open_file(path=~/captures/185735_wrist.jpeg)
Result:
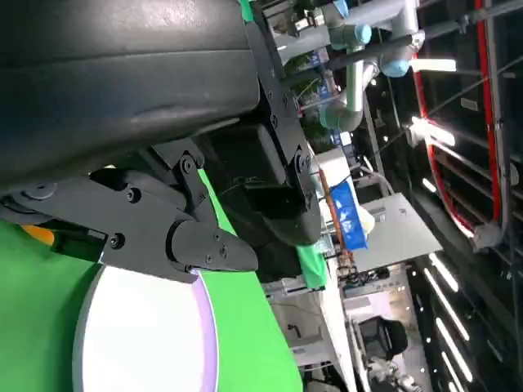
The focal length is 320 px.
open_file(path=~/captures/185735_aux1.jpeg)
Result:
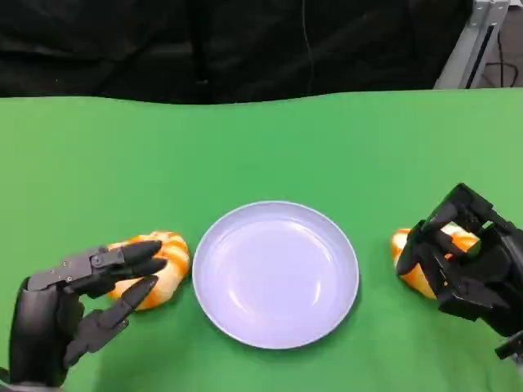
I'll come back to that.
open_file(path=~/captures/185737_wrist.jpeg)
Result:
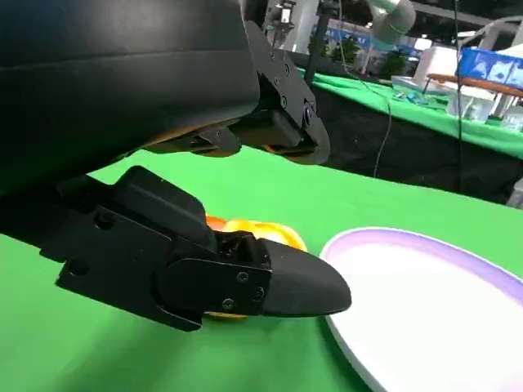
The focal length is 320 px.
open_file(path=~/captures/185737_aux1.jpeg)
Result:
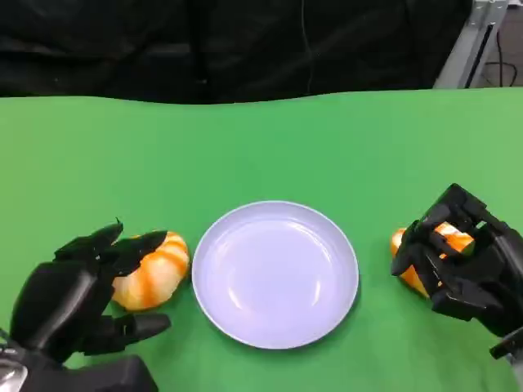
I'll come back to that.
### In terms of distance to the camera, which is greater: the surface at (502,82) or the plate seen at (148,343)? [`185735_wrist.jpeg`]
The surface at (502,82).

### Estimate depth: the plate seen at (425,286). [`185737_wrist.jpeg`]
0.9 feet.

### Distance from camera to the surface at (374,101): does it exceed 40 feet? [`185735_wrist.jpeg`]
No.

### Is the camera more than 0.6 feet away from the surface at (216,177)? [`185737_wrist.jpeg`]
Yes.

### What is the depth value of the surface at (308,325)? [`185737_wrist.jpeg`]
0.7 feet.

